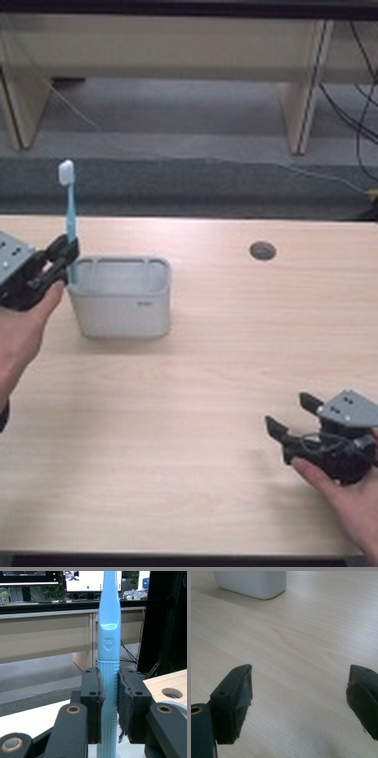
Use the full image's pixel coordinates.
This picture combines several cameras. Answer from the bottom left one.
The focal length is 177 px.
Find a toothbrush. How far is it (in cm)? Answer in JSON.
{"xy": [109, 652], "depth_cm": 9.4}
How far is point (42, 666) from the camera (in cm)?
220.7
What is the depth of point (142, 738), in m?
0.08
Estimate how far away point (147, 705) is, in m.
0.07
